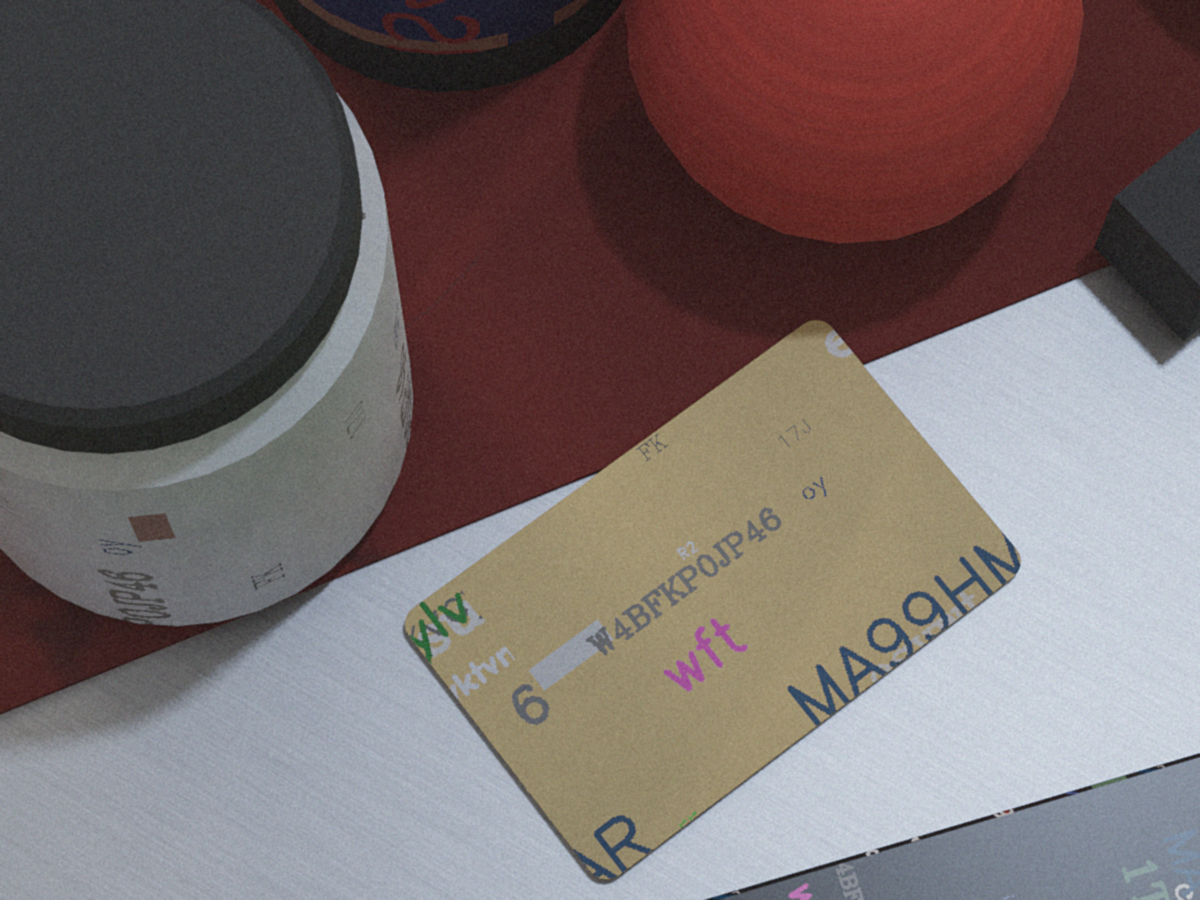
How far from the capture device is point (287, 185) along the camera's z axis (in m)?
0.432

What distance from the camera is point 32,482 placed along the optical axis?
44.2cm

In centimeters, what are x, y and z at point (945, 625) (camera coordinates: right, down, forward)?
(5.5, 2.8, 51.3)

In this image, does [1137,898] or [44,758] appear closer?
[1137,898]

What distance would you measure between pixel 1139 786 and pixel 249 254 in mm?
140

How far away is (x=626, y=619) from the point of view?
51.3 cm

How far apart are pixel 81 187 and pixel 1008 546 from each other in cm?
16.7

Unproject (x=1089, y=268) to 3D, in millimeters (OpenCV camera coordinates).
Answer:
(81, -30, 533)

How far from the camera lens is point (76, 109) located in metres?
0.436

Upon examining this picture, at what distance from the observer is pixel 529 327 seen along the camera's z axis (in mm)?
529

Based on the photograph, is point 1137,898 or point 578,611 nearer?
point 1137,898

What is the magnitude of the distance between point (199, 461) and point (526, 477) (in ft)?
0.303

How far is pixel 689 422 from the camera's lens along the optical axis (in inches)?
20.61

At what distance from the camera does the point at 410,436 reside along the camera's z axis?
523mm

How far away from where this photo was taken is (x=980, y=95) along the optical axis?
48.4 centimetres

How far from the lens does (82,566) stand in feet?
1.577

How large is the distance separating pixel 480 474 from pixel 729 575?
0.143ft

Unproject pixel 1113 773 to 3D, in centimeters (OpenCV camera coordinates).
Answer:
(8.1, 5.1, 50.8)

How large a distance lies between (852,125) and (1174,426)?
8.4 centimetres

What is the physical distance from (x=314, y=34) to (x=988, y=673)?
154 millimetres

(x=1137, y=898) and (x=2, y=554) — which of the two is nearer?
(x=1137, y=898)
